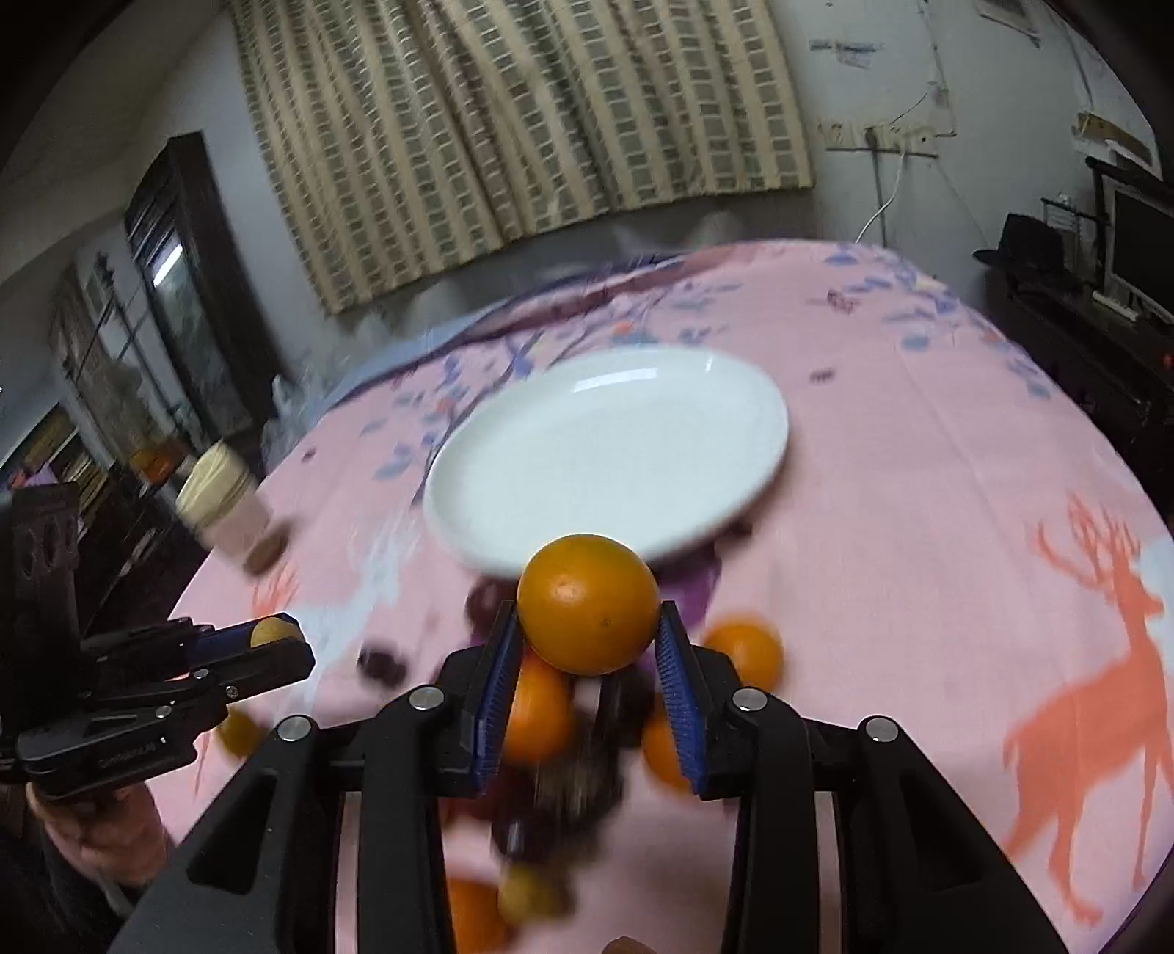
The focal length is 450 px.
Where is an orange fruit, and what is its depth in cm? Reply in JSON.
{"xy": [588, 601], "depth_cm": 10.4}
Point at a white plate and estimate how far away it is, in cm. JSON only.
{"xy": [646, 448], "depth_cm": 32.4}
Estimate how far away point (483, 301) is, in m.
1.19
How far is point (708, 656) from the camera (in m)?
0.10
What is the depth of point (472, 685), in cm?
8.2
